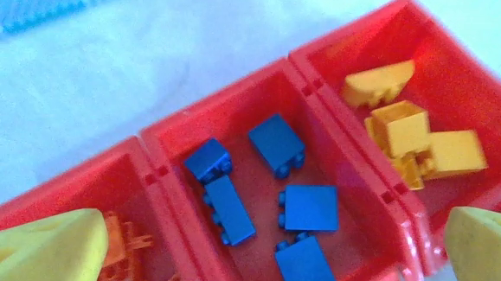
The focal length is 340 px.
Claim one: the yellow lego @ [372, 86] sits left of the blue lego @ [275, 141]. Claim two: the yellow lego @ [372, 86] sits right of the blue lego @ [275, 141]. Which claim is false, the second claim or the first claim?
the first claim

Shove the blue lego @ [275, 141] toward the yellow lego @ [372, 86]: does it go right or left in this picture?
right

